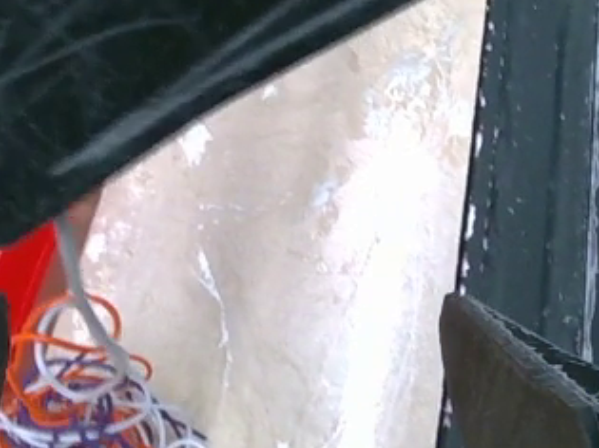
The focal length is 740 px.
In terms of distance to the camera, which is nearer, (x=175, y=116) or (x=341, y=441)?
(x=175, y=116)

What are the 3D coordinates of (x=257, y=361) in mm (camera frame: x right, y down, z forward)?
(-19, 63, 343)

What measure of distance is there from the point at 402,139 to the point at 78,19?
32.9cm

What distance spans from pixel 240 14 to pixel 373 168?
1.025 feet

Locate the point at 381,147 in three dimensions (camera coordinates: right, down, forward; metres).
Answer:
(0.042, -0.040, 0.383)

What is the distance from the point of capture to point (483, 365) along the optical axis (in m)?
0.124

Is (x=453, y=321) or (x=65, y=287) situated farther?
(x=65, y=287)

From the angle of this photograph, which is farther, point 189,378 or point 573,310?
point 573,310

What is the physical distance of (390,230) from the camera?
370 millimetres

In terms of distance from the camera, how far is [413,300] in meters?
0.361

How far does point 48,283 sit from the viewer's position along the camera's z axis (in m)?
0.338

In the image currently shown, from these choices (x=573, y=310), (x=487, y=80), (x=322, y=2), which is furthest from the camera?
(x=487, y=80)

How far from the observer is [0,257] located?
0.297 metres

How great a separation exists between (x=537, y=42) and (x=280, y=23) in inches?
14.64

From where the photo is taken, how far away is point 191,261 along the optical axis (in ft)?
1.155

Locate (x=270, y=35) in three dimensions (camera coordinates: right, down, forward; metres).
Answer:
(-0.003, -0.018, 0.070)

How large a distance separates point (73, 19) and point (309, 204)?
0.304 m

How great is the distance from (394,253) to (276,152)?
0.253 feet

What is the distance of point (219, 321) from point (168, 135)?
27.8 centimetres

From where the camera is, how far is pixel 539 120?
394 mm

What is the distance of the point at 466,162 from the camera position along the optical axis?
1.267 ft

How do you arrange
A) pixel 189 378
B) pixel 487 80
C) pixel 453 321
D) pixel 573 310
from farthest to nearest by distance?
pixel 487 80, pixel 573 310, pixel 189 378, pixel 453 321

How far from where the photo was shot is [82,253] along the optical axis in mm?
345
